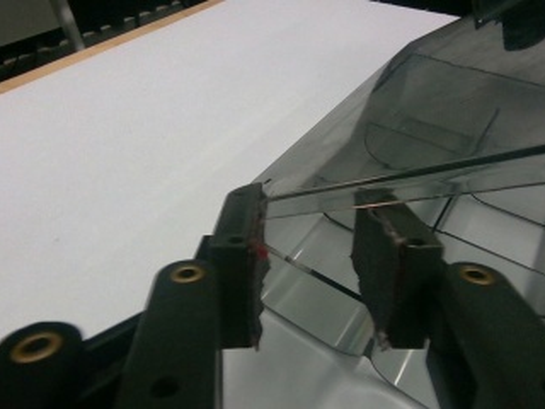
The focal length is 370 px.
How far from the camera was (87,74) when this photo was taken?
341mm

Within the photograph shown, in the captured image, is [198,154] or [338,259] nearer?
[338,259]

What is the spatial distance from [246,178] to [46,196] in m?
0.12

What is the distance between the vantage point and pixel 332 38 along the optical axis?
37.8 cm

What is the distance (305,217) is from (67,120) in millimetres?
209

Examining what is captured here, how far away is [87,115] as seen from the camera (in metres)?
0.29

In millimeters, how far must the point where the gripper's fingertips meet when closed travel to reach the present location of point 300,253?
71

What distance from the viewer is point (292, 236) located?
0.19 meters

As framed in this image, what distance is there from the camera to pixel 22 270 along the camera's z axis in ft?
0.61

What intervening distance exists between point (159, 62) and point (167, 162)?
0.16m

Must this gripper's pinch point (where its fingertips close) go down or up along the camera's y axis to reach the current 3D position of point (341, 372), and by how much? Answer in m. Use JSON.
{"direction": "down", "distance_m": 0.058}

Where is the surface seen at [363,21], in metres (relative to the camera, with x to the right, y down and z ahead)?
(0.102, -0.205, 0.411)

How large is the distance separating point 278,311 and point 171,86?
233 millimetres

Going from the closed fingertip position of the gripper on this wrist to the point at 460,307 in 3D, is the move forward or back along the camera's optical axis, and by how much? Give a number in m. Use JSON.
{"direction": "back", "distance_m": 0.051}

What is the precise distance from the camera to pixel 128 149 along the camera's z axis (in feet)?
0.84

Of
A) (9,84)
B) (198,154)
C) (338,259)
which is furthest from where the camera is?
(9,84)

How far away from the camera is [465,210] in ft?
0.65

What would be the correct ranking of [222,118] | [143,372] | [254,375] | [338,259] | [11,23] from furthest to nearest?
1. [11,23]
2. [222,118]
3. [338,259]
4. [254,375]
5. [143,372]

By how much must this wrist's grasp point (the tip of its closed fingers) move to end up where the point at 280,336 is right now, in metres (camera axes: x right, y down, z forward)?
(-0.007, 0.048, 0.041)

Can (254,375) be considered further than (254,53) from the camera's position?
No

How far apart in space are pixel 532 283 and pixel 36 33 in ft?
5.98

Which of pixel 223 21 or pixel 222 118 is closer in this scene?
pixel 222 118

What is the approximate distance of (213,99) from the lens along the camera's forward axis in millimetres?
299

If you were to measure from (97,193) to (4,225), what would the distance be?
0.05 metres

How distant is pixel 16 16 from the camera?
4.686ft

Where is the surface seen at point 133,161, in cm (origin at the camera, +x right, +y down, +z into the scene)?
(-9.1, -2.9, 24.4)

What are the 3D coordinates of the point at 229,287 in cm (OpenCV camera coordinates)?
(-0.9, 1.7, 7.5)
